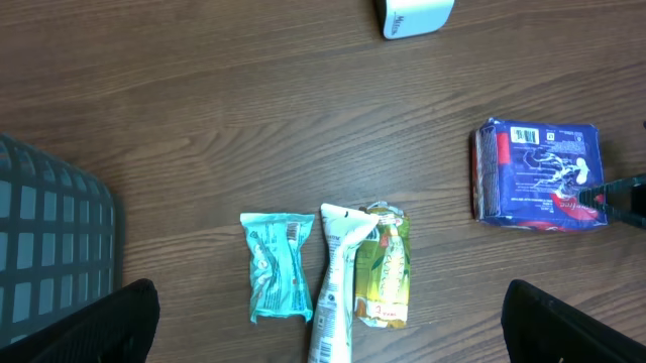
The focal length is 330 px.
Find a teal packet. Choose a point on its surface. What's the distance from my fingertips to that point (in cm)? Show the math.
Where the fingertips would meet: at (321, 298), depth ≈ 9.5 cm
Teal packet: at (277, 231), depth ≈ 37.9 cm
Forward = object depth - fingertip depth = 37.9 - 9.5 = 28.4 cm
Right of the fingertips ≈ -5.4 cm
Down from the fingertips ≈ 2.3 cm
Distance = sqrt(forward^2 + right^2 + down^2) = sqrt(28.4^2 + (-5.4)^2 + 2.3^2) = 29.0 cm
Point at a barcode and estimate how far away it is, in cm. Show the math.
Location: (523, 135)
Opposite edges: (510, 134), (537, 136)
Apparent span = sqrt((537 - 510)^2 + (136 - 134)^2) = 27 px
Physical span ≈ 3.1 cm
Distance = focal length * physical span / apparent span = 330 * 3.1 / 27 = 37.9 cm
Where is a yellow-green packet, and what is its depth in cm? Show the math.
Location: (385, 250)
Opposite edges: (383, 202), (383, 327)
Apparent span = 327 - 202 = 125 px
Physical span ≈ 13.8 cm
Distance = focal length * physical span / apparent span = 330 * 13.8 / 125 = 36.4 cm
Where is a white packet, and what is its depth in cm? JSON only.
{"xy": [348, 223], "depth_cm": 36.6}
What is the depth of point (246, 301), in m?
0.395
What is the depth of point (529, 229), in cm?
41.4
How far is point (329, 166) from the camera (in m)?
0.425
